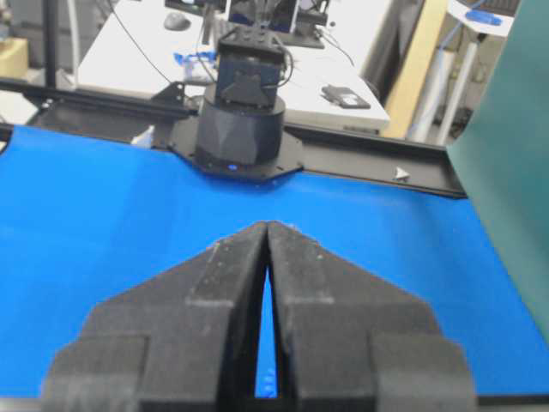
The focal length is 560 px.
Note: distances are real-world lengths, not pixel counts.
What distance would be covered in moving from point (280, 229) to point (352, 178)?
27.69 inches

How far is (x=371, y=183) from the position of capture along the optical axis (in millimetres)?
832

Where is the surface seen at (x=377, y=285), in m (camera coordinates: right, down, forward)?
(0.019, 0.013, 0.102)

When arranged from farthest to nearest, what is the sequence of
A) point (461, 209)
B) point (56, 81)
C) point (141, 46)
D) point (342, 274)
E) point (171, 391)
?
point (141, 46)
point (56, 81)
point (461, 209)
point (342, 274)
point (171, 391)

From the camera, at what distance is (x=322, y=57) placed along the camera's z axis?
151.8 cm

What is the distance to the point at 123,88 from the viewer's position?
1.046 m

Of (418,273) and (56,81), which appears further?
(56,81)

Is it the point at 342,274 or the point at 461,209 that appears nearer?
the point at 342,274

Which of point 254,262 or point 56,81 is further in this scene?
point 56,81

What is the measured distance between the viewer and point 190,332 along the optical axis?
8.2 centimetres

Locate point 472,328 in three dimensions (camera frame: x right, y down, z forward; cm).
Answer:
(21.1, 12.0, 58.5)

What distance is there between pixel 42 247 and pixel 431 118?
2.394 meters

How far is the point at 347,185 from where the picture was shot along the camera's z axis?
0.811 metres

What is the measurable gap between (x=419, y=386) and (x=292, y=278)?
0.035 metres

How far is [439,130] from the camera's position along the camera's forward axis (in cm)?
287.3

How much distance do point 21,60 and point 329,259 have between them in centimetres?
316.7

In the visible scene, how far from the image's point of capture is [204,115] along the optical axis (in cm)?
76.0

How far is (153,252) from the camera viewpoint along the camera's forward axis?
1.973 feet

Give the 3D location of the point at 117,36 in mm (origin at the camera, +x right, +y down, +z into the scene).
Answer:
(-359, -414, 1299)

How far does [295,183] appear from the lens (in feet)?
2.594

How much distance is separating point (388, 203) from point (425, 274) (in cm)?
15.7

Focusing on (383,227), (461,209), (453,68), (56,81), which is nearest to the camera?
(383,227)
